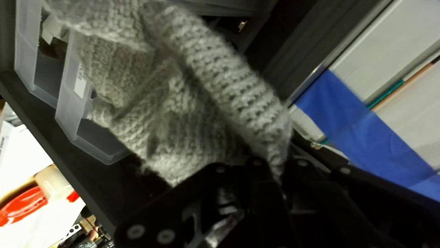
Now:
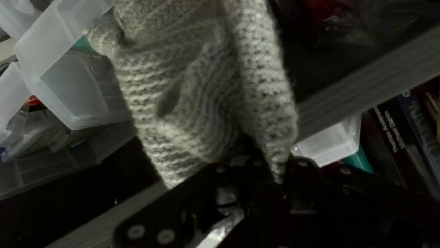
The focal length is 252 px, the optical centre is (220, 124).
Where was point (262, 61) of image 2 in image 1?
moved
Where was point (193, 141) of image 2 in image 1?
moved
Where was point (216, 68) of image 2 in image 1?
moved
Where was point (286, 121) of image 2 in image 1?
moved
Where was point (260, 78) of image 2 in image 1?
moved
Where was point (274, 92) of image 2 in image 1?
moved
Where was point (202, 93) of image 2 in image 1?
moved
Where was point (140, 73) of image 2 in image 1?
moved
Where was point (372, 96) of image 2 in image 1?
out of view
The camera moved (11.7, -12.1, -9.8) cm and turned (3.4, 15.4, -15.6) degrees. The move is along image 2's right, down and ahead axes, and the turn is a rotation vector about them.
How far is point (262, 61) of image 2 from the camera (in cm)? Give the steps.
Match in image 1: it moved, so can't triangulate
Depth by eye: about 12.2 cm
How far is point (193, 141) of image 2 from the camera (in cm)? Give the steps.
Match in image 1: it moved, so can't triangulate
Depth by eye: about 14.2 cm
